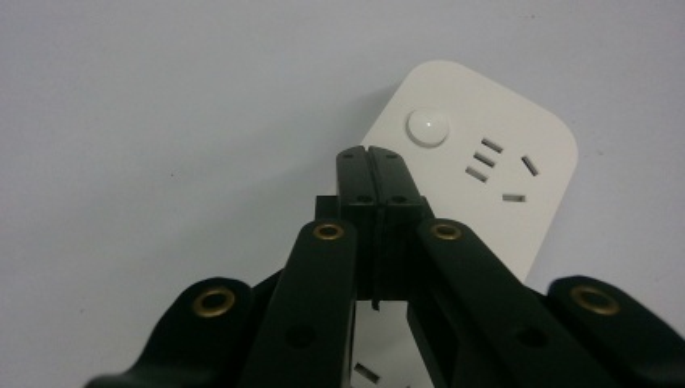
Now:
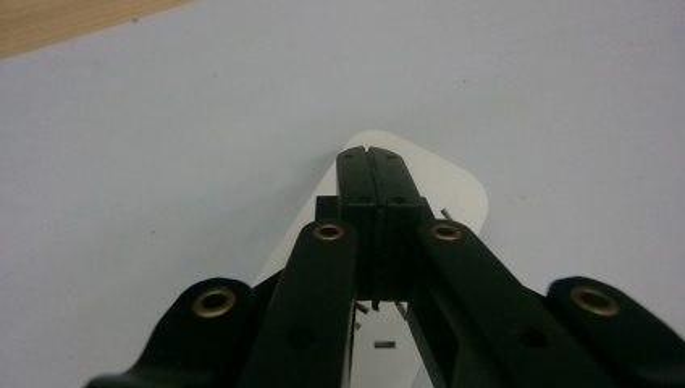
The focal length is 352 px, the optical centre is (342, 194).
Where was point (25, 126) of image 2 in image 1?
[17, 48]
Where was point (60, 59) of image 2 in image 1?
out of view
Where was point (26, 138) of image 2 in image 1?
[20, 61]
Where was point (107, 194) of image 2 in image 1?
[117, 130]
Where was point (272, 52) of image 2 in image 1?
out of view
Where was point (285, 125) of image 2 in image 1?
[323, 58]
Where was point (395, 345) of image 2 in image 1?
hidden
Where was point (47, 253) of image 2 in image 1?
[50, 194]
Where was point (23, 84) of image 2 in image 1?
out of view
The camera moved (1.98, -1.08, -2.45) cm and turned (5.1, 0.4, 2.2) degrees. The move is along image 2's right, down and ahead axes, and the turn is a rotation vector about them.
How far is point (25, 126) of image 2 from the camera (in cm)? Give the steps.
In image 1: (17, 48)
Lens distortion: small
With the camera's turn undone = (17, 48) rotated by (-5.1, -0.4, -2.2) degrees = (18, 95)
Shift in y = 95 − 126 = -31 px
Pixels from centre = 95 − 194 = -99 px
Depth = (focal length × move down − pixels from centre × move ahead) / shift = (352 × (-1.08) − (-99) × (-2.45)) / (-31) = (-380.16 − 242.55) / (-31) = -622.71 / (-31) = 20.1 cm
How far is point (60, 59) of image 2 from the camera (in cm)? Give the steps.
In image 1: out of view, so can't triangulate
Depth ≈ 21.6 cm
